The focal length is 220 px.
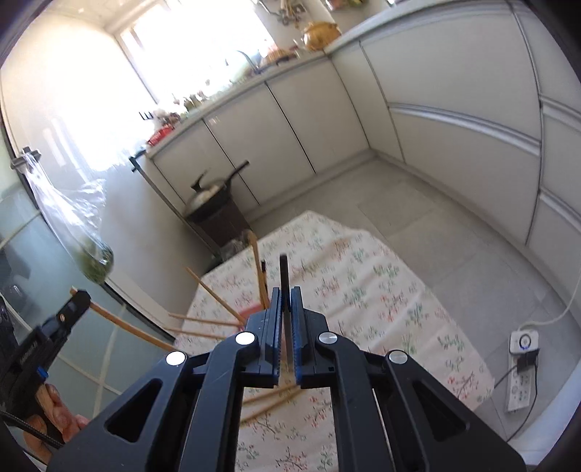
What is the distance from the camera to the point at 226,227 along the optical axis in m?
1.15

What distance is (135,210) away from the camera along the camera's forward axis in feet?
2.75

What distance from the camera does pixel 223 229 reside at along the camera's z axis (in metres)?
1.15

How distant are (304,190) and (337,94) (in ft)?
2.11

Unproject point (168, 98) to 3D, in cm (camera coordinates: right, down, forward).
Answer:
(-99.1, -118.4, 140.0)

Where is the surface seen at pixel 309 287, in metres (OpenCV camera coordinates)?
(0.051, 0.104, 0.486)

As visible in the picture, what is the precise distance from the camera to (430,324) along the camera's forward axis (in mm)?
286

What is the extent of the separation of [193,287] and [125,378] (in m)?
0.67

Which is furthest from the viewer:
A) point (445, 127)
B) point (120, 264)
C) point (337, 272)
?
point (120, 264)

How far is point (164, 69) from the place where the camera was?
1248 millimetres

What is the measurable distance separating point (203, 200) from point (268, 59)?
0.99 m

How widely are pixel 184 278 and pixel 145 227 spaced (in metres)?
0.31

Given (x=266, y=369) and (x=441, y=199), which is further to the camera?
(x=441, y=199)

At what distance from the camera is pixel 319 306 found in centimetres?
43.4

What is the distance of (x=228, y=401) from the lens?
46 millimetres

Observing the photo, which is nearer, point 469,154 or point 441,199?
point 469,154

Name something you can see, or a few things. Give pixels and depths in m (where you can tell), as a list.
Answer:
- floral tablecloth (381, 301): 0.370 m
- pink basket (251, 311)
- black chopstick (284, 280)

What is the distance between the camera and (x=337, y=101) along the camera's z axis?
1.09 metres
